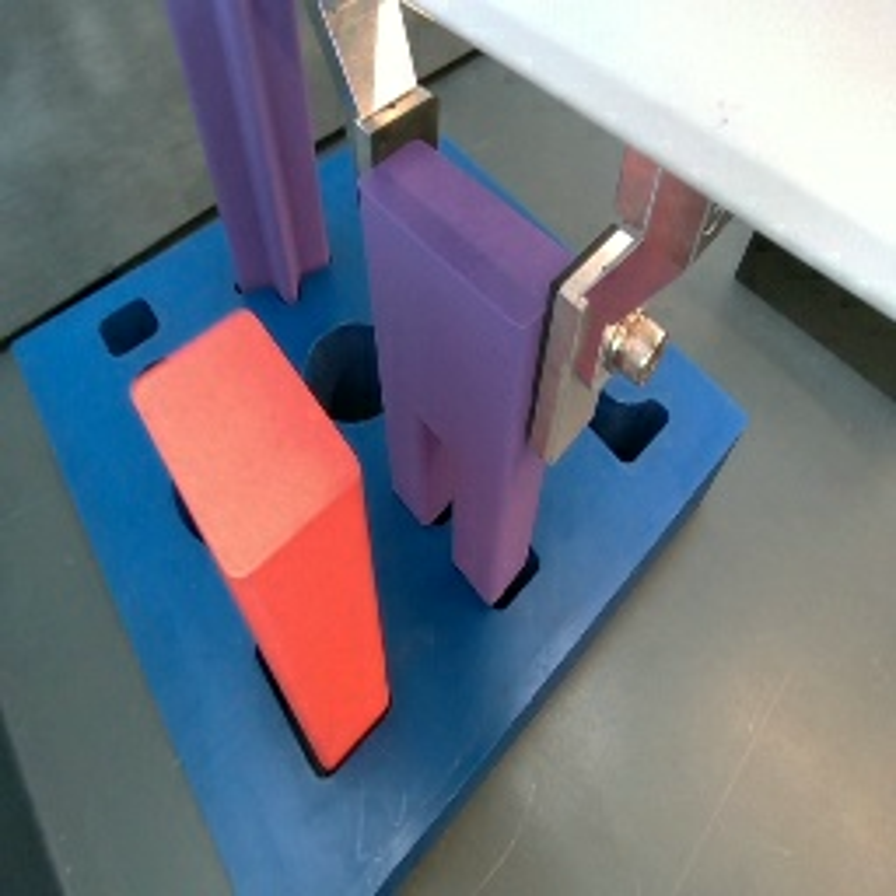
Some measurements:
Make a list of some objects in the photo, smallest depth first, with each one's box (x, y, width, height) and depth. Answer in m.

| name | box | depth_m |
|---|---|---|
| red block | [133, 312, 255, 458] | 0.092 |
| blue board with holes | [14, 154, 732, 742] | 0.181 |

